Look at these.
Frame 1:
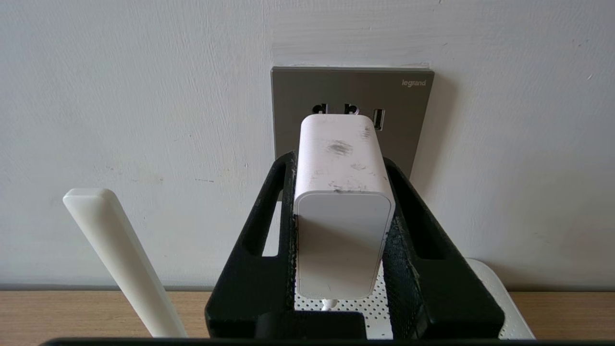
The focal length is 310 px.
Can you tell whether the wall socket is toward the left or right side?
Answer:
right
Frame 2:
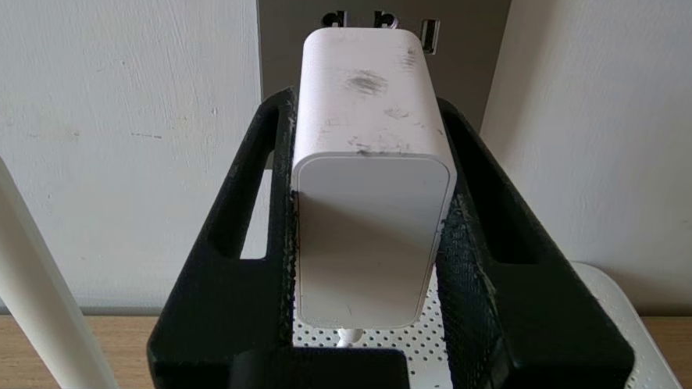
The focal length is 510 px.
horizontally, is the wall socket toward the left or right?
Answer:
right
